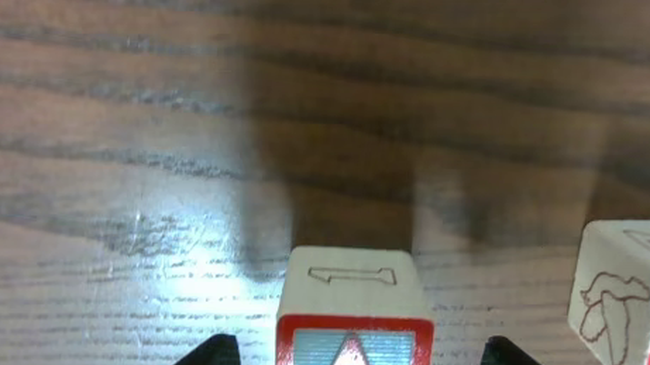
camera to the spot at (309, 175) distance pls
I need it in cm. Looks like 10.7 cm.
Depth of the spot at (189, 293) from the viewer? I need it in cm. Roughly 11.6 cm from the viewpoint.
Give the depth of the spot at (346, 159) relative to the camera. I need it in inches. 4.2 in, roughly.
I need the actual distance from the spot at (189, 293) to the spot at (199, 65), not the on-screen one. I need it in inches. ~2.2 in
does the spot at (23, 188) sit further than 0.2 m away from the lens nope
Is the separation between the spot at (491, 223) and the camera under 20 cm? yep
